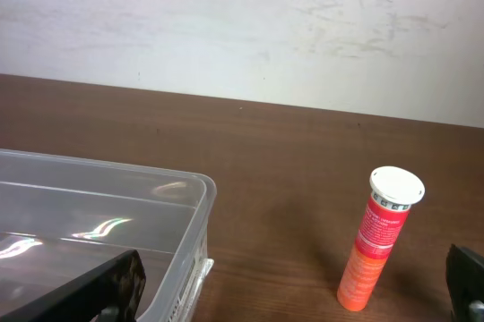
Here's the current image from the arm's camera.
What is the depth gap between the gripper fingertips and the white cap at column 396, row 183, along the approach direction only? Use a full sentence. To be level with the white cap at column 396, row 183, the gripper must still advance 91 mm.
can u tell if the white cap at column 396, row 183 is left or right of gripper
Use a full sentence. To grasp the white cap at column 396, row 183, the jaws have to slide right.
